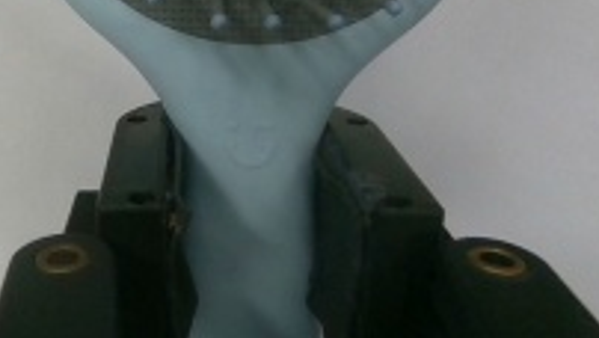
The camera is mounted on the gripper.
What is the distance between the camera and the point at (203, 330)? Roughly 8.8 centimeters from the viewpoint.
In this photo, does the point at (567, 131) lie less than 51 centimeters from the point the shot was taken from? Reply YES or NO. YES
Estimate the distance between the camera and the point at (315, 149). That's 8.6 centimeters.
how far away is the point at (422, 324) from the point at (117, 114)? It comes to 14.1 centimeters.
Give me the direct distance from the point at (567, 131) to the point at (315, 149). The distance is about 15.9 centimeters.
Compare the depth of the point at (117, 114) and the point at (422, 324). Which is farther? Farther: the point at (117, 114)
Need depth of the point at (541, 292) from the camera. The point at (541, 292) sits about 7.0 centimeters away.
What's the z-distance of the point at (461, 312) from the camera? The point at (461, 312) sits about 6.6 centimeters away.
